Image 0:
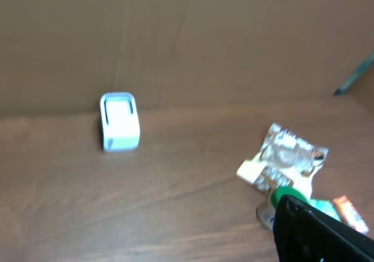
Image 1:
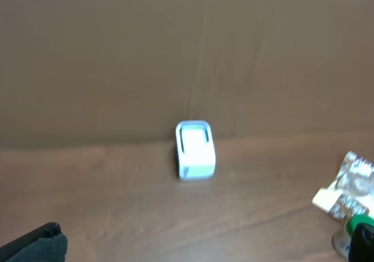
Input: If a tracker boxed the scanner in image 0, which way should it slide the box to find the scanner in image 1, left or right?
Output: Right.
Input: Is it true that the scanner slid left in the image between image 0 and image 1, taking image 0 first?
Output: No.
